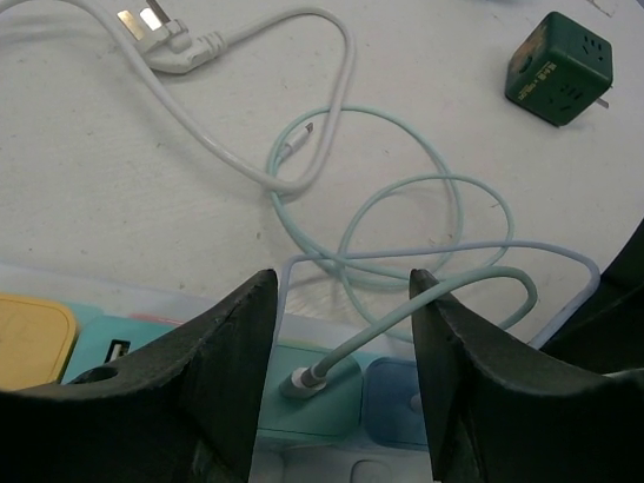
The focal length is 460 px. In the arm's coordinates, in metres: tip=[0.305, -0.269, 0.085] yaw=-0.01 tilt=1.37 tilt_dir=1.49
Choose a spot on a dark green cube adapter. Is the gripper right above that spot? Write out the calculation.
Dark green cube adapter: pixel (562, 67)
Going straight down, the gripper lands at: (293, 336)
Offset right in the image ≈ 0.171 m
Offset up in the image ≈ 0.194 m
Image right, in the arm's axes = (cos(yaw), sin(yaw)) = (cos(-0.01), sin(-0.01)) = (1.000, -0.010)
Image up, in the arm's axes = (-sin(yaw), cos(yaw)) = (0.010, 1.000)
Move = offset right * image right + offset up * image up = 0.171 * (1.000, -0.010) + 0.194 * (0.010, 1.000) = (0.173, 0.192) m
Goal = tip + move = (0.305, -0.269) + (0.173, 0.192) = (0.478, -0.077) m
Distance to move = sqrt(0.173^2 + 0.192^2) = 0.258 m
Lined up (within 0.02 m)? 0.258 >= 0.02, so no
